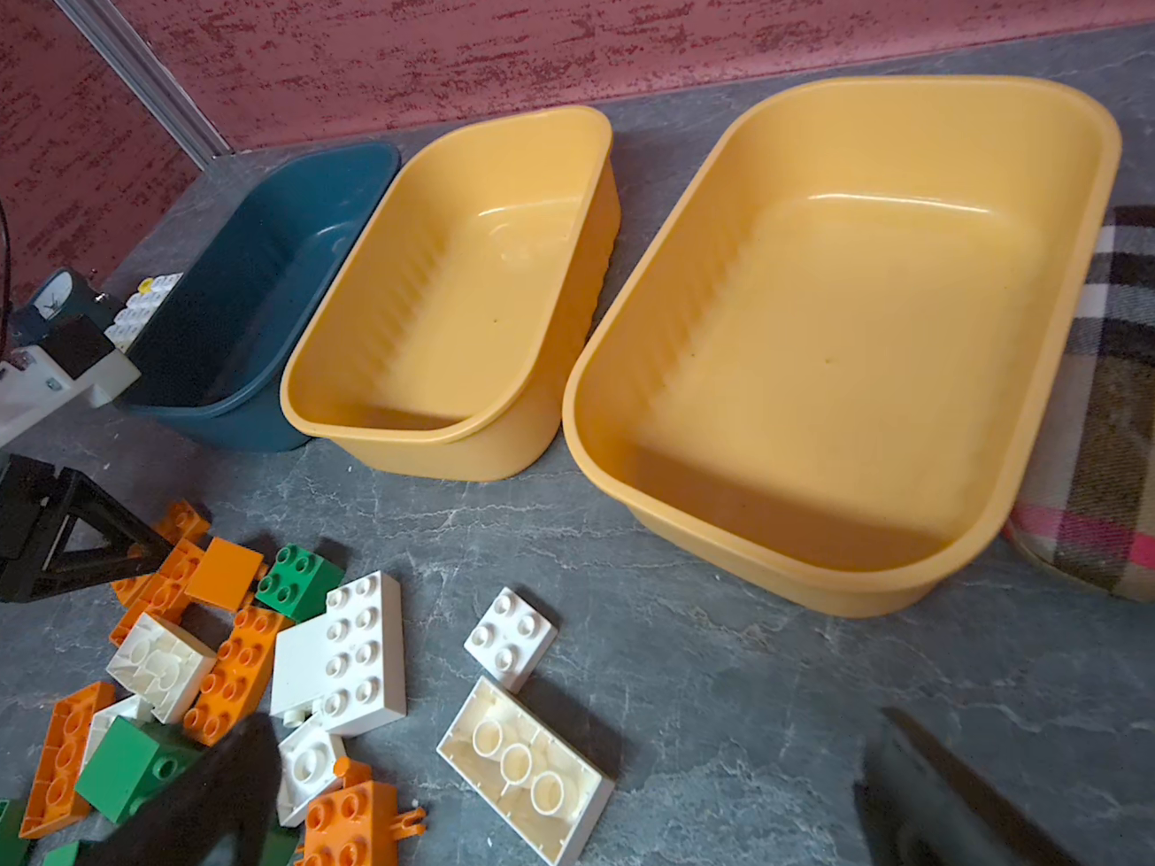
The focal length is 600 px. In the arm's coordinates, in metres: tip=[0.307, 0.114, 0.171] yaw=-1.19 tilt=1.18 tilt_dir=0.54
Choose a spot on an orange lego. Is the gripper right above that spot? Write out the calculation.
Orange lego: pixel (60, 807)
Going straight down, the gripper lands at: (717, 857)
Offset right in the image ≈ -0.329 m
Offset up in the image ≈ 0.023 m
Image right, in the arm's axes = (cos(yaw), sin(yaw)) = (cos(-1.19), sin(-1.19)) = (0.372, -0.928)
Image up, in the arm's axes = (-sin(yaw), cos(yaw)) = (0.928, 0.372)
Move = offset right * image right + offset up * image up = -0.329 * (0.372, -0.928) + 0.023 * (0.928, 0.372) = (-0.101, 0.314) m
New position = tip + move = (0.307, 0.114) + (-0.101, 0.314) = (0.206, 0.428) m
Distance to move = sqrt((-0.101)^2 + 0.314^2) = 0.330 m
Lined up (within 0.02 m)? 0.330 >= 0.02, so no
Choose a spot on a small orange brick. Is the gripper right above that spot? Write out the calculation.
Small orange brick: pixel (231, 567)
Going straight down, the gripper lands at: (717, 857)
Offset right in the image ≈ -0.242 m
Offset up in the image ≈ 0.124 m
Image right, in the arm's axes = (cos(yaw), sin(yaw)) = (cos(-1.19), sin(-1.19)) = (0.372, -0.928)
Image up, in the arm's axes = (-sin(yaw), cos(yaw)) = (0.928, 0.372)
Move = offset right * image right + offset up * image up = -0.242 * (0.372, -0.928) + 0.124 * (0.928, 0.372) = (0.025, 0.271) m
New position = tip + move = (0.307, 0.114) + (0.025, 0.271) = (0.332, 0.385) m
Distance to move = sqrt(0.025^2 + 0.271^2) = 0.272 m
Lined up (within 0.02 m)? 0.272 >= 0.02, so no
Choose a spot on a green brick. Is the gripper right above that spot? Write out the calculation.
Green brick: pixel (302, 577)
Going straight down, the gripper lands at: (717, 857)
Offset right in the image ≈ -0.200 m
Offset up in the image ≈ 0.117 m
Image right, in the arm's axes = (cos(yaw), sin(yaw)) = (cos(-1.19), sin(-1.19)) = (0.372, -0.928)
Image up, in the arm's axes = (-sin(yaw), cos(yaw)) = (0.928, 0.372)
Move = offset right * image right + offset up * image up = -0.200 * (0.372, -0.928) + 0.117 * (0.928, 0.372) = (0.034, 0.229) m
New position = tip + move = (0.307, 0.114) + (0.034, 0.229) = (0.341, 0.343) m
Distance to move = sqrt(0.034^2 + 0.229^2) = 0.232 m
Lined up (within 0.02 m)? 0.232 >= 0.02, so no
